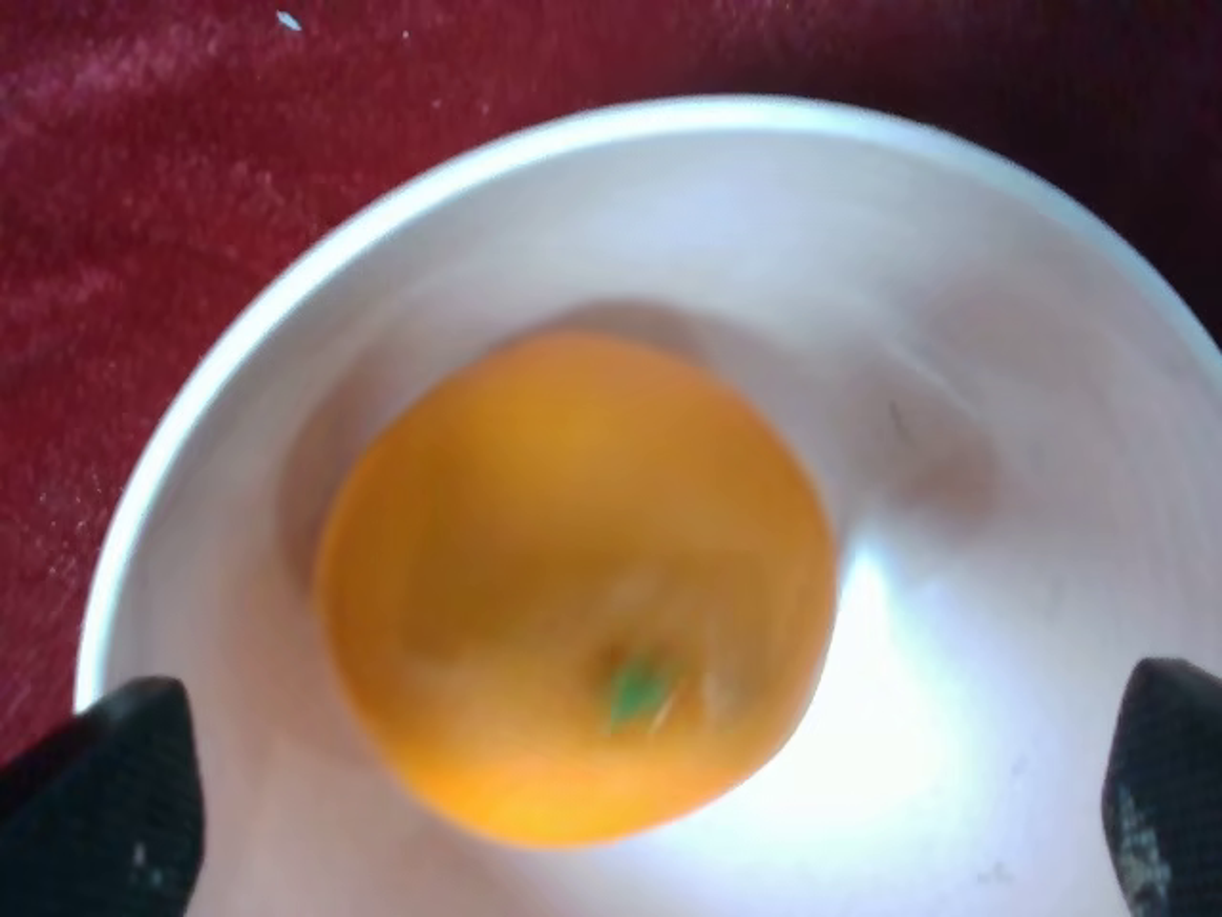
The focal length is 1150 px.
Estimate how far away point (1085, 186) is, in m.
0.203
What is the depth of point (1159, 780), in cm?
11.6
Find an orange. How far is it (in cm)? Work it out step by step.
Pixel: (575, 583)
Opposite edges: (447, 381), (708, 799)
Size in the image = √((708 - 447)² + (799 - 381)²) = 493 px
Physical size ≈ 7.1 cm
Distance = focal length · physical size / size in the image = 1150 · 7.1 / 493 = 16.6 cm
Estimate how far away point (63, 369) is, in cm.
18.9
